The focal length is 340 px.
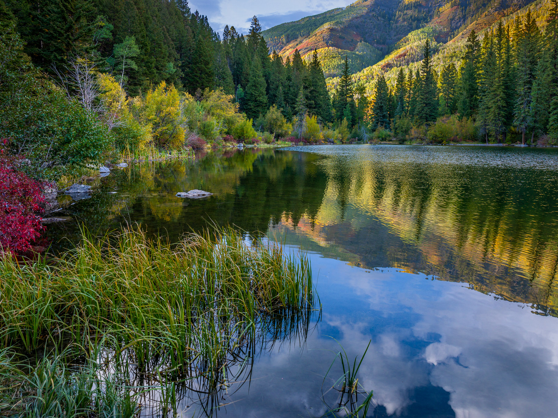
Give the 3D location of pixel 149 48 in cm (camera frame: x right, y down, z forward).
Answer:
(-1604, -1986, 4186)

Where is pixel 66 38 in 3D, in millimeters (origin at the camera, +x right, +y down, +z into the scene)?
(-17126, -13780, 27410)

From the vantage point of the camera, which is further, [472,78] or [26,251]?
[472,78]

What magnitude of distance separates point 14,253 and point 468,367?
22.0 feet

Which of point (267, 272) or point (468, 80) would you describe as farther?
point (468, 80)

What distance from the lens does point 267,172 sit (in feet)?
71.6

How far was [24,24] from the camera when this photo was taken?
3120 cm

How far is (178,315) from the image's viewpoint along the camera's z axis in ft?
12.5

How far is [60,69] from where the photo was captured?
28.3 metres

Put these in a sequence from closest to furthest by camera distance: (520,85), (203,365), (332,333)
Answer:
(203,365)
(332,333)
(520,85)

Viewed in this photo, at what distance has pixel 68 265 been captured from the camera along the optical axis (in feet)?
16.4

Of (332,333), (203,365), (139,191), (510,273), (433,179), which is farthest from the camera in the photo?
(433,179)

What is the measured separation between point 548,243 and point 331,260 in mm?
5343

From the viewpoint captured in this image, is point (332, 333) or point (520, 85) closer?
point (332, 333)

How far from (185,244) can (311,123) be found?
64.0 m

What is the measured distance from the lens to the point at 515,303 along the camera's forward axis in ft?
17.1

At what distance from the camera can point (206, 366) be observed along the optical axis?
347cm

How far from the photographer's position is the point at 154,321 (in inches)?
140

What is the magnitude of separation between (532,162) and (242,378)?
31.4 metres

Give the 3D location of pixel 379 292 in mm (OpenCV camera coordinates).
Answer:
(1681, 1399, 5638)

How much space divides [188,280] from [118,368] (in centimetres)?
137

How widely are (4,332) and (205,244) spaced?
2427 mm

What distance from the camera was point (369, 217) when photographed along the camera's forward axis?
1068 centimetres
